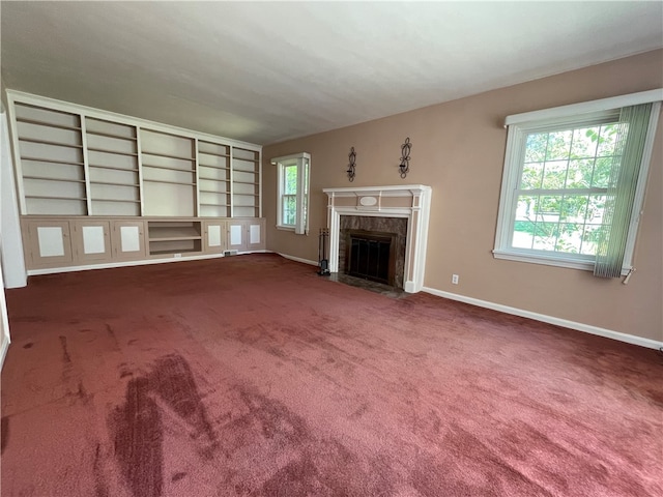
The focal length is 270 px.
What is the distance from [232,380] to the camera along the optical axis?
1.85 metres

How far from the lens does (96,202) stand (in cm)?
493

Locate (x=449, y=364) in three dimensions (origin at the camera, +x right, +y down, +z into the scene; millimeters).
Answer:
(926, 918, 2156)

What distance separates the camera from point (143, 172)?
5.41 m

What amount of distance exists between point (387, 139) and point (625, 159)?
273 centimetres

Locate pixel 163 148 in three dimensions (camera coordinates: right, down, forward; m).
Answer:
(-3.41, -2.03, 5.55)

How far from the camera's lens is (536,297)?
3.12 metres

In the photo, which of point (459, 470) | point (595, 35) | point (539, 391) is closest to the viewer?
point (459, 470)

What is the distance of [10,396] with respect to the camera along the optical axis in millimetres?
1622

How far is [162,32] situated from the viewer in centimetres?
239

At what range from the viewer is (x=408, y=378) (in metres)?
1.96

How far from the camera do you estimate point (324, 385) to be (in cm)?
184

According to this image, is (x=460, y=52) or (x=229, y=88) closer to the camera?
(x=460, y=52)

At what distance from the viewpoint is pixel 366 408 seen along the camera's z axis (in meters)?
1.65

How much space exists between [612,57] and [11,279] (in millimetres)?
7201

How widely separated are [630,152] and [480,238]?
4.92ft

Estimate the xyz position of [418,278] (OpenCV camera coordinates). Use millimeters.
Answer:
(1272, 434, 4027)

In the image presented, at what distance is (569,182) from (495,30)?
1.74 meters

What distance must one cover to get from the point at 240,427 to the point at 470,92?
4.12 metres

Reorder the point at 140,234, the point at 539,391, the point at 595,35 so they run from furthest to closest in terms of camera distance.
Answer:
the point at 140,234
the point at 595,35
the point at 539,391

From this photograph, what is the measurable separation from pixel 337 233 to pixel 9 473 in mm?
4347

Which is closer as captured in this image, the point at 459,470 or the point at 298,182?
the point at 459,470

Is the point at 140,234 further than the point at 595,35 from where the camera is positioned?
Yes
